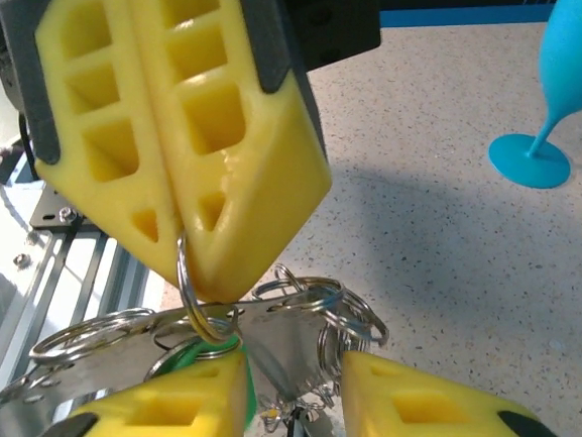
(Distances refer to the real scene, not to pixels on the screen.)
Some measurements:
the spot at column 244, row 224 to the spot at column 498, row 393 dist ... 26 cm
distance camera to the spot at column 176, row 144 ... 7 cm
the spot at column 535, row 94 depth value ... 45 cm
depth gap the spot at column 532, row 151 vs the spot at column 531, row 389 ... 12 cm
